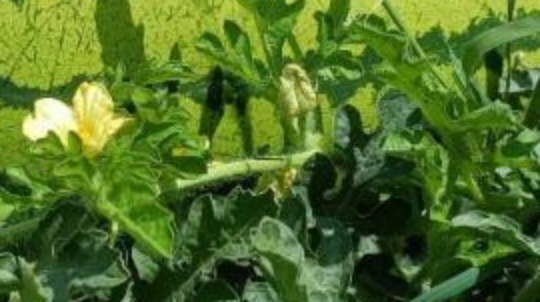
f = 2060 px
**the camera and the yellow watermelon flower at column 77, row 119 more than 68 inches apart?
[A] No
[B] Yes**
A

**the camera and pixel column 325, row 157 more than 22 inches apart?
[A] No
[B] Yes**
B

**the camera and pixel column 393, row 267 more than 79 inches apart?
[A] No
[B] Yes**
A

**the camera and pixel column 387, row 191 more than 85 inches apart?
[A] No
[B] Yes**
A

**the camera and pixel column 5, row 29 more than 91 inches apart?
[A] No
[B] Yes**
A

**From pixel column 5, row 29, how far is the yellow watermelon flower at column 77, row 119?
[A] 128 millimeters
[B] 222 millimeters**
A

